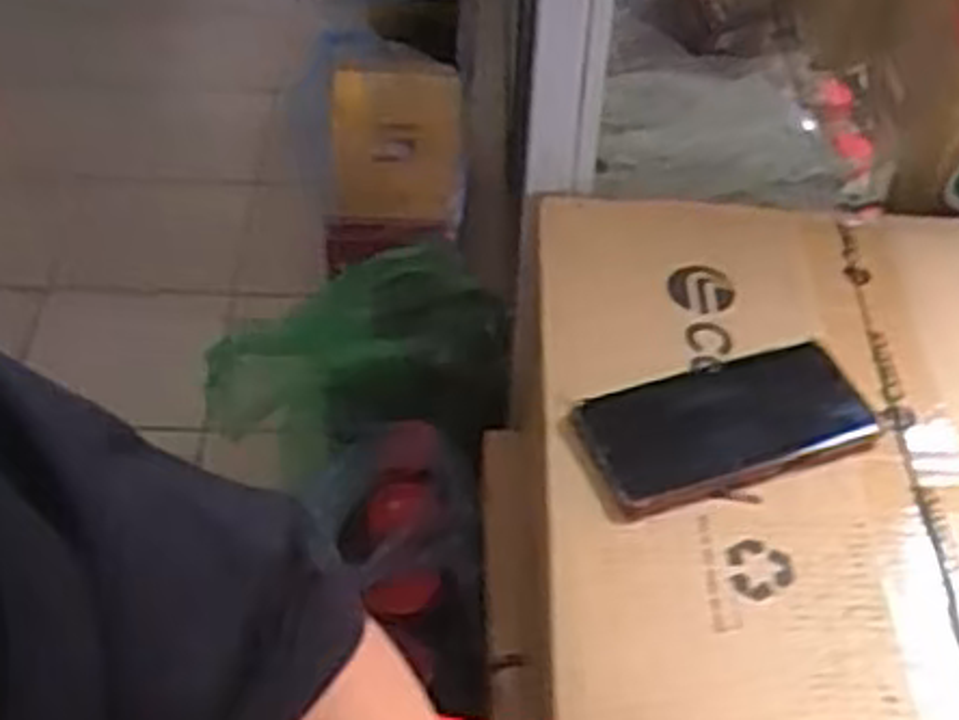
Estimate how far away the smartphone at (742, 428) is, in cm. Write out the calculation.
Edge pixels: (589, 464), (857, 389)
Physical size across the view: about 15.4 cm
Size in pixels = sqrt((857 - 589)^2 + (464 - 389)^2) = 278 px
Focal length: about 1250 px
Distance = focal length * physical size / size in pixels = 1250 * 15.4 / 278 = 69.2 cm
